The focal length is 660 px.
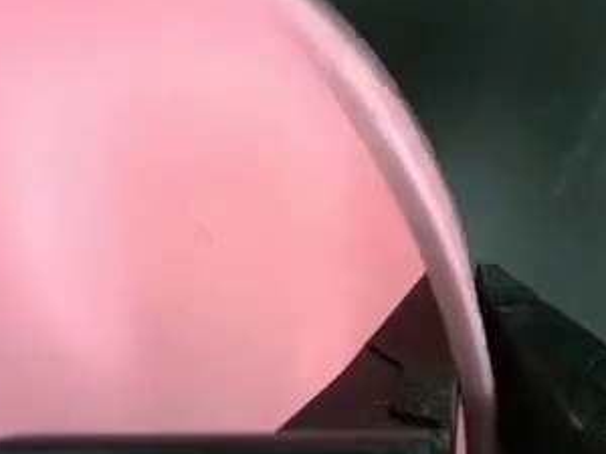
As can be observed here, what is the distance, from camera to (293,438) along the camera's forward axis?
0.038 metres

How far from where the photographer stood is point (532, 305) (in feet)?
0.277

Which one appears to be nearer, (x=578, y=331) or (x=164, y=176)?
(x=578, y=331)

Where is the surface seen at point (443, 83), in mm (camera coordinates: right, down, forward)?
(39, -40, 178)

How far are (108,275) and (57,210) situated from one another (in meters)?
0.016

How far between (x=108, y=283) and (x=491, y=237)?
4.21 inches

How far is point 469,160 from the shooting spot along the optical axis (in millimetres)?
184

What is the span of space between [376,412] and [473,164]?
134 mm

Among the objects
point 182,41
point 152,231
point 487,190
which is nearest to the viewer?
point 182,41

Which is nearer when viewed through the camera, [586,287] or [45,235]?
[45,235]

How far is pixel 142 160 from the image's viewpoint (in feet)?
0.419

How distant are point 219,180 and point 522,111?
9.6cm

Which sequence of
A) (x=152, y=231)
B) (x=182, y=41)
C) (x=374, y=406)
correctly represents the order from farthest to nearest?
(x=152, y=231), (x=182, y=41), (x=374, y=406)

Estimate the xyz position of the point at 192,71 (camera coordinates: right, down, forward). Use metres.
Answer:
(-0.018, -0.026, 0.114)

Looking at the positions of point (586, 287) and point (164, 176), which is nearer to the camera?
point (164, 176)

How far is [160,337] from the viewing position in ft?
0.468

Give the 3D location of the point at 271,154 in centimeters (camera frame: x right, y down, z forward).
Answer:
(-0.5, -1.3, 11.7)

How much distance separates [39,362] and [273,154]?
7.2 centimetres

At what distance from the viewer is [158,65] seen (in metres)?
0.115

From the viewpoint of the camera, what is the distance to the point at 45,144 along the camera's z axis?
0.431ft

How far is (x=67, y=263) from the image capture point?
14.3 centimetres

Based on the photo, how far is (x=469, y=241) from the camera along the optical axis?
192mm
